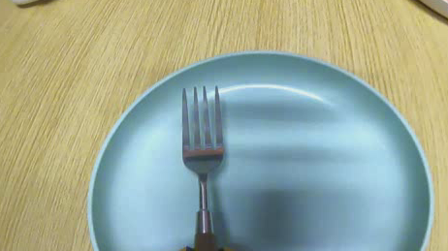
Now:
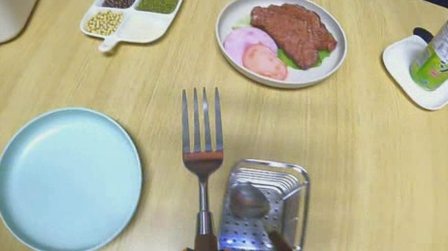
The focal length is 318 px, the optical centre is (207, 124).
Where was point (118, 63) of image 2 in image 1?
[275, 2]
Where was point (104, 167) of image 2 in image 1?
[332, 155]
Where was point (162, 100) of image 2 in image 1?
[368, 44]
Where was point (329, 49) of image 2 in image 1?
out of view
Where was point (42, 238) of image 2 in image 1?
out of view
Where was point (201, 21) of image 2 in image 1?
out of view
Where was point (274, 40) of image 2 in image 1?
out of view
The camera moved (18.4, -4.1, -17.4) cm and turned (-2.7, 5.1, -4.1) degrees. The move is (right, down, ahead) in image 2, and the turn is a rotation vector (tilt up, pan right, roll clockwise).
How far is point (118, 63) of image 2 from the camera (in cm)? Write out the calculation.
Same point in image 1: (275, 2)
Lens distortion: too large to triangulate
Depth by eye ≈ 45.7 cm
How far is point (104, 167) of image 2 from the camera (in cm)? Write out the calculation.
Same point in image 1: (332, 155)
Lens distortion: too large to triangulate
Depth by eye ≈ 36.8 cm
